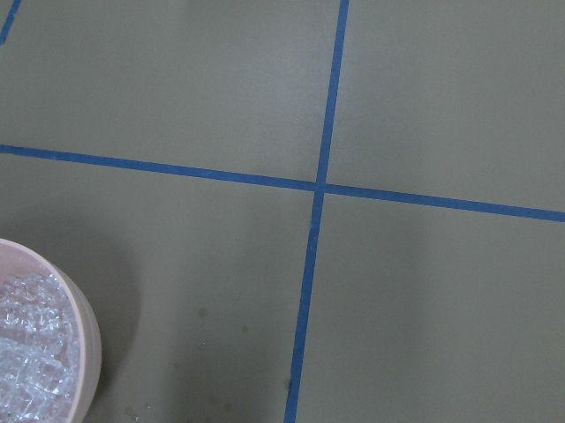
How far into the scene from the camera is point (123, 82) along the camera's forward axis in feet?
1.530

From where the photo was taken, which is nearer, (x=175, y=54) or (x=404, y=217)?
(x=404, y=217)

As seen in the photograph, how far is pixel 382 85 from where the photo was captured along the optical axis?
453 millimetres

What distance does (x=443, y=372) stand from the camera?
0.372 meters

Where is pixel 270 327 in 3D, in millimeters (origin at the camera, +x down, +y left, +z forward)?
(112, 12, 388)

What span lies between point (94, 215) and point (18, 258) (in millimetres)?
91

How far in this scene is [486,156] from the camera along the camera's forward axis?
42.7cm

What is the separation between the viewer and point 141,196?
0.428m

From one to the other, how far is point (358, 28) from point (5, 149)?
1.380 ft

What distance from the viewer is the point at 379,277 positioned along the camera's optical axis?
0.397 m

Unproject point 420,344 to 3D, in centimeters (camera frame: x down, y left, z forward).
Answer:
(12.5, -12.7, 37.9)

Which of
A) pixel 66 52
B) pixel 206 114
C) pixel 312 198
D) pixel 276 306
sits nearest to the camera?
pixel 276 306

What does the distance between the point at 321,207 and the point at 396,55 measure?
0.201 m

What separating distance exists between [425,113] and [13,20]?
50.3cm

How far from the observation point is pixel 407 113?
44.3 centimetres

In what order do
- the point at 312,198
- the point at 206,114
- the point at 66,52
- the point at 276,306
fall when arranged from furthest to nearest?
the point at 66,52
the point at 206,114
the point at 312,198
the point at 276,306

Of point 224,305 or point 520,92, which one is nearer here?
point 224,305

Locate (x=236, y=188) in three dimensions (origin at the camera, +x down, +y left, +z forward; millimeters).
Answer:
(-23, 50, 427)

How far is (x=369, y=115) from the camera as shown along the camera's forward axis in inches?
17.47

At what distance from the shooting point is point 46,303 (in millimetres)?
360

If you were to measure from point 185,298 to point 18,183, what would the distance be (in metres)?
0.224

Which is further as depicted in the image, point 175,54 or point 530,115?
point 175,54

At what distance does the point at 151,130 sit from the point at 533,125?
41.2cm
